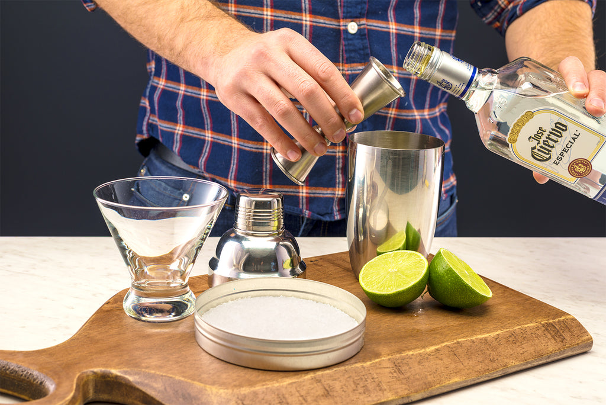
I'm about to grab the green lime at x=395, y=277. How wide is it?
A: 3 inches
B: 2 inches
B
How wide must the gripper open to fit around the metal shaker at x=392, y=192?
A: 7 inches
B: 3 inches
C: 10 inches
D: 5 inches
B
Sanity check: how long is the stemless martini glass really?
A: 9 inches
B: 4 inches
B
